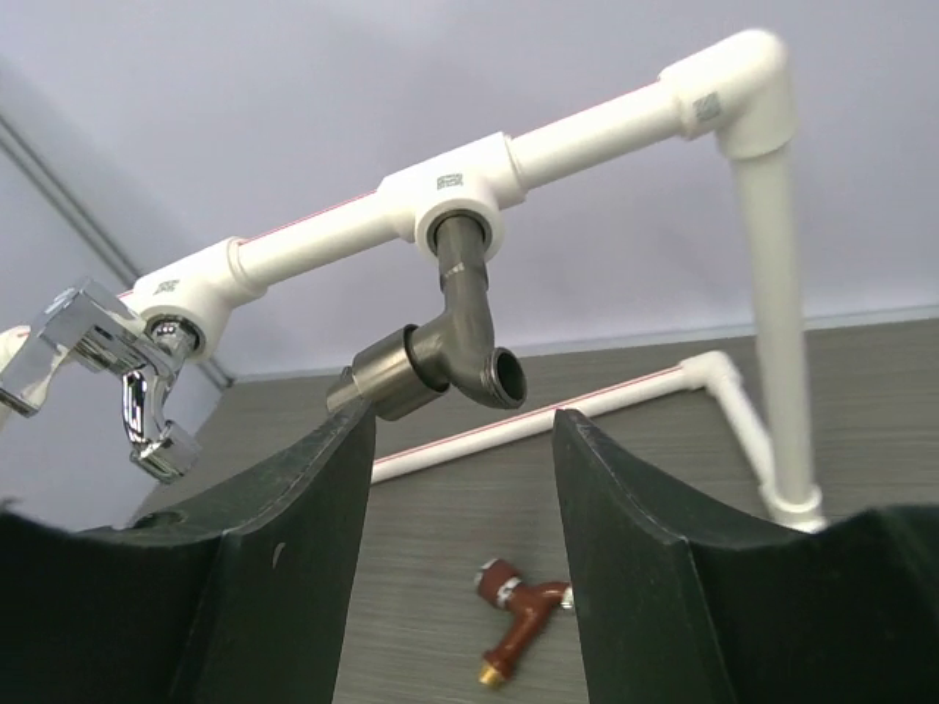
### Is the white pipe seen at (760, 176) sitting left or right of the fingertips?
Right for the white pipe seen at (760, 176).

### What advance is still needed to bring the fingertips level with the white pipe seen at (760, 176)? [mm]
Estimated 144 mm.

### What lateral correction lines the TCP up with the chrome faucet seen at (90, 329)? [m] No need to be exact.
Roughly 0.15 m to the left.

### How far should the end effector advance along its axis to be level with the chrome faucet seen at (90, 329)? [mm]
Still 68 mm.

